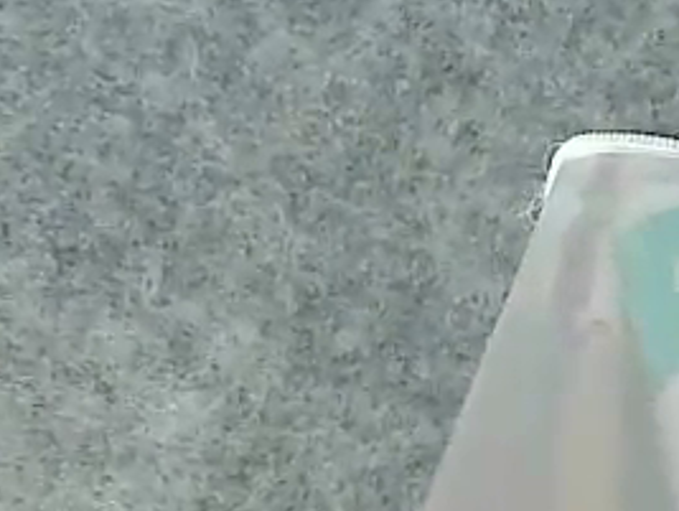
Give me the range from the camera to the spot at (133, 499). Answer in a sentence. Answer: Seen from the camera, the spot at (133, 499) lies at a depth of 10.2 in.
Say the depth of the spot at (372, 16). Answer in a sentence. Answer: In this image, the depth of the spot at (372, 16) is roughly 9.8 in.
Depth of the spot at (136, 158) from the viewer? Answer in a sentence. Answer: Seen from the camera, the spot at (136, 158) lies at a depth of 10.0 in.
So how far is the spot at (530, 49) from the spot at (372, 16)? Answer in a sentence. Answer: From the spot at (530, 49) to the spot at (372, 16) it is 1.3 in.
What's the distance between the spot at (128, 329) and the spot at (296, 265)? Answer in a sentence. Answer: The distance of the spot at (128, 329) from the spot at (296, 265) is about 1.5 in.
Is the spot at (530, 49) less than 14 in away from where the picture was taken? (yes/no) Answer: Yes.
